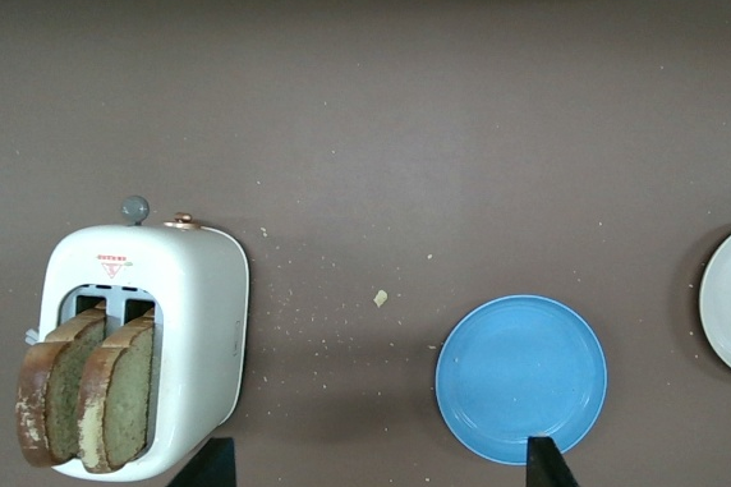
Question: How far should you strafe to line up with the slices near (87, 387), in mm? Use signs: + is right.
Answer: -221

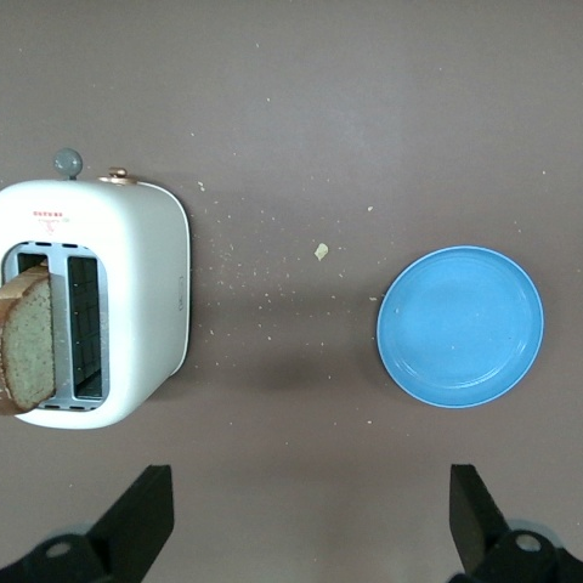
Question: How far should you strafe to line up with the toaster near (132, 279), in mm? Positive means right.
Answer: -172

